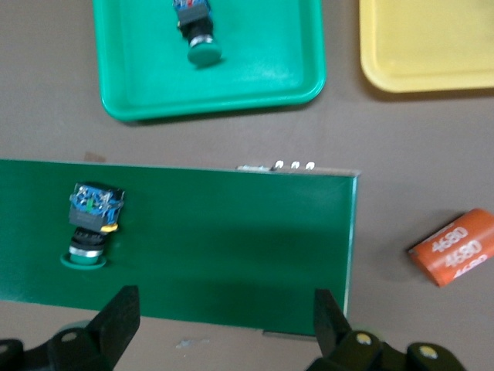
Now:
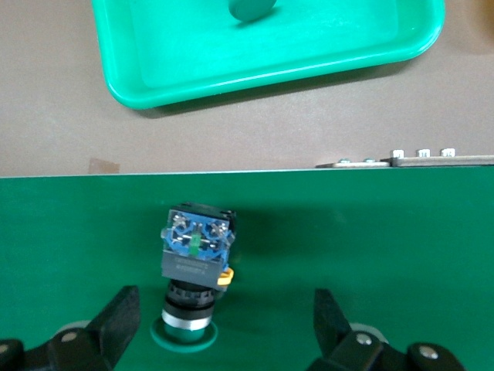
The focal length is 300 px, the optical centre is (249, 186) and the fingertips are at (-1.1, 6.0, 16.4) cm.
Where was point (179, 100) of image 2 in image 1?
[150, 117]
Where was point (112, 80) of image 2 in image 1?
[105, 99]
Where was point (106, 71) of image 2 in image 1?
[102, 92]
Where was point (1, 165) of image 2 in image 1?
[20, 152]
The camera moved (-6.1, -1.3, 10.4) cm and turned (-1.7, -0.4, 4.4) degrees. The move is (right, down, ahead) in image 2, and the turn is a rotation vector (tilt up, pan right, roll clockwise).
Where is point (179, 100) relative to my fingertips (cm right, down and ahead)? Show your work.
Match in image 1: (150, 117)
Lens distortion: small
Corrected for the turn = (150, 117) rotated by (1.7, 0.4, -4.4) degrees = (146, 116)
Disparity in x = 146 - 179 = -33 px
Pixels from centre = 146 - 249 = -103 px
Depth = (focal length × move right - pixels from centre × move ahead) / disparity = (300 × (-6.1) - (-103) × 10.4) / (-33) = (-1830 - (-1071.2)) / (-33) = -758.8 / (-33) = 23.0 cm
Right of the camera = (x - centre x) × depth / focal length = (179 - 249) × 23.0 / 300 = -5.4 cm
Down from the camera = (y - centre y) × depth / focal length = (100 - 186) × 23.0 / 300 = -6.6 cm
Offset = (right, down, depth) - fingertips = (-5.4, -6.6, 23.0) - (-1.1, 6.0, 16.4) = (-4.3, -12.6, 6.6) cm
If I closed now, would that point be between the fingertips? no
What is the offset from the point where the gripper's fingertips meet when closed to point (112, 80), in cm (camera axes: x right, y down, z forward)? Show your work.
Match in image 1: (105, 99)
Lens distortion: small
Corrected for the turn = (105, 99) rotated by (1.7, 0.4, -4.4) degrees = (100, 101)
Disparity in y = 101 - 80 = 21 px
Pixels from centre = 101 - 186 = -85 px
Depth = (focal length × move down - pixels from centre × move ahead) / disparity = (300 × (-1.3) - (-85) × 10.4) / 21 = (-390 - (-884)) / 21 = 494 / 21 = 23.5 cm
Right of the camera = (x - centre x) × depth / focal length = (112 - 249) × 23.5 / 300 = -10.7 cm
Down from the camera = (y - centre y) × depth / focal length = (80 - 186) × 23.5 / 300 = -8.3 cm
Offset = (right, down, depth) - fingertips = (-10.7, -8.3, 23.5) - (-1.1, 6.0, 16.4) = (-9.6, -14.3, 7.1) cm
If I closed now, would that point be between the fingertips? no
